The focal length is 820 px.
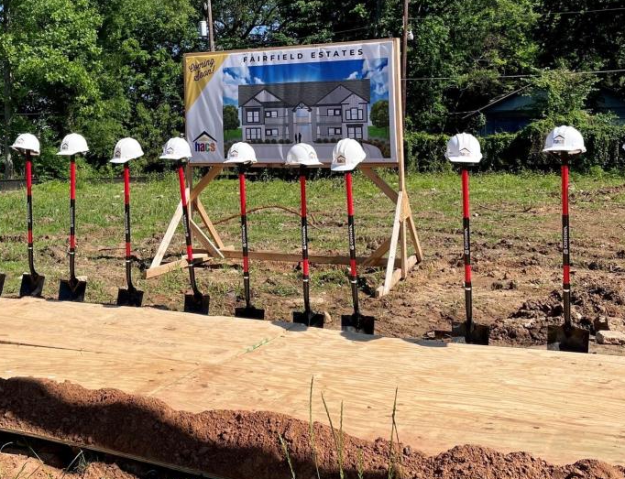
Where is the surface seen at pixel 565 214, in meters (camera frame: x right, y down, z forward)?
(1.77, -0.18, 5.84)

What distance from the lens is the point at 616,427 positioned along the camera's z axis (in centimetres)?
407

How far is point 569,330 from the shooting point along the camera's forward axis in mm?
5888

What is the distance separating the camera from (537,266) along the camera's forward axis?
1073 centimetres

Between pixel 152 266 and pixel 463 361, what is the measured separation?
18.3 feet

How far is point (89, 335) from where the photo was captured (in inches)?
245

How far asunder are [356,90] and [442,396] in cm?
563

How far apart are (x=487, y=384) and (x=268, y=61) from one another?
6.27 meters

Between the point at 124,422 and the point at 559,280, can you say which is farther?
the point at 559,280

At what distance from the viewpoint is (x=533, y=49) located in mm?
42622

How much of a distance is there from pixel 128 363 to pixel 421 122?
1366 inches

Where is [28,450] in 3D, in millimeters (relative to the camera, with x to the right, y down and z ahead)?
(-1576, 1172, 4518)

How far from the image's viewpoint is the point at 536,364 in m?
5.11

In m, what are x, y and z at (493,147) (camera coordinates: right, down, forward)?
(6.96, -3.54, 31.96)

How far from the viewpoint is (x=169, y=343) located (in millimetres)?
5935

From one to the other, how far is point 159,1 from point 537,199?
26299 millimetres

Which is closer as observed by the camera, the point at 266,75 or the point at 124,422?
the point at 124,422

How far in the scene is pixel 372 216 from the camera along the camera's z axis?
16255 mm

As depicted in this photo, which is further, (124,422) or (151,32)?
(151,32)

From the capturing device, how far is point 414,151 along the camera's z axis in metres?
33.6

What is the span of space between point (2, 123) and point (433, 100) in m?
20.2

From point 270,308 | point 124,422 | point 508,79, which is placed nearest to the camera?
point 124,422

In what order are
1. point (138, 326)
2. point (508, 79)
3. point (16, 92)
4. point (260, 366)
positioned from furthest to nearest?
point (508, 79)
point (16, 92)
point (138, 326)
point (260, 366)
